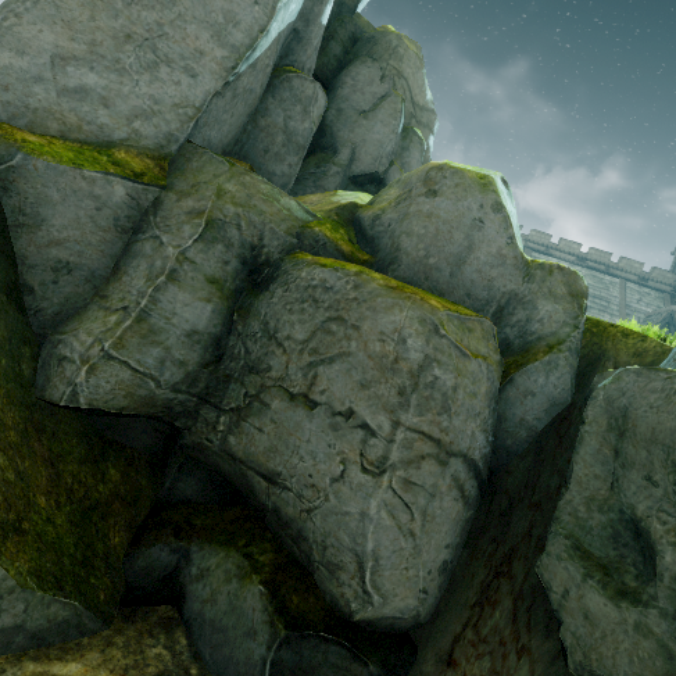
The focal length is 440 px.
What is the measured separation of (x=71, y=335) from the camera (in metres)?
6.62

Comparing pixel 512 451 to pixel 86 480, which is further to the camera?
pixel 512 451

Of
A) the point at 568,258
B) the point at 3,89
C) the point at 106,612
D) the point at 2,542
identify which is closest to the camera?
the point at 2,542

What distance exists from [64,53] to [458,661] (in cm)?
1134

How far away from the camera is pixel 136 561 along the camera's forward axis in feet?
23.0

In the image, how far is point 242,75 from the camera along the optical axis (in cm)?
905

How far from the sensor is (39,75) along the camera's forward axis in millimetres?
7198

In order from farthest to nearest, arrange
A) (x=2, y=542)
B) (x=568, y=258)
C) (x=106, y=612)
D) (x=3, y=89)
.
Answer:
(x=568, y=258) → (x=3, y=89) → (x=106, y=612) → (x=2, y=542)

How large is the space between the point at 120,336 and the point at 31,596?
317 cm

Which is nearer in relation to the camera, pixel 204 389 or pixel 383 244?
pixel 204 389

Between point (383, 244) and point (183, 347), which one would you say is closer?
point (183, 347)

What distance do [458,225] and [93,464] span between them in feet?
23.6

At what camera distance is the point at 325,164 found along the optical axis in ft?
43.8

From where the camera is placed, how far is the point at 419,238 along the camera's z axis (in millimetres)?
7584

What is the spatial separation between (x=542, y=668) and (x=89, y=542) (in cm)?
638

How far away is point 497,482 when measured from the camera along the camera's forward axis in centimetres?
747

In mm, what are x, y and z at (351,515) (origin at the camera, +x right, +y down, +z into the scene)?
(199, 2389, 6272)

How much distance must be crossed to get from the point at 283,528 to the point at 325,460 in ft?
4.46

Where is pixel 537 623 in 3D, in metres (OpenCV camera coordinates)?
(2.78, 3.93, 6.46)

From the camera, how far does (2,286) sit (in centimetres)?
641

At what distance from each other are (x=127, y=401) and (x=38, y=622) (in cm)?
266

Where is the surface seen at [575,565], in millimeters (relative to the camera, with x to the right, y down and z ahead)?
(2956, 2803, 5715)

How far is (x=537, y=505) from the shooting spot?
7096mm
